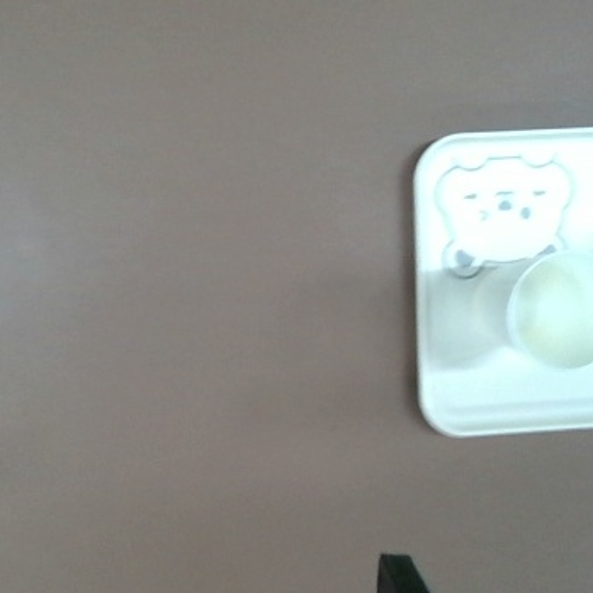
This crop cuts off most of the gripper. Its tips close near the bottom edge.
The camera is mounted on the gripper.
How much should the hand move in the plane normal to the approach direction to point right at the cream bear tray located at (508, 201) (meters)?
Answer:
It's 0.219 meters to the right and 0.136 meters up in the gripper's frame.
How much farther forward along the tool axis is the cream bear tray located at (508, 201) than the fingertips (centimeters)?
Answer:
33.2 centimeters forward.
